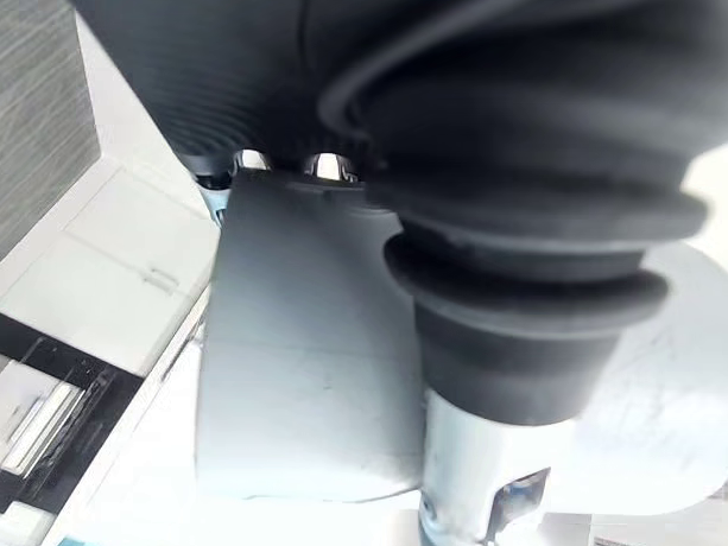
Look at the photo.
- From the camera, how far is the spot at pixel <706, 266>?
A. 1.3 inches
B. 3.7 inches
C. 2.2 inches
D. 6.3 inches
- B
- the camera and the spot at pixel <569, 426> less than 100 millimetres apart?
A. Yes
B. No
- A
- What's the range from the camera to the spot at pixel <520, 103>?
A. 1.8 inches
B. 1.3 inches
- A
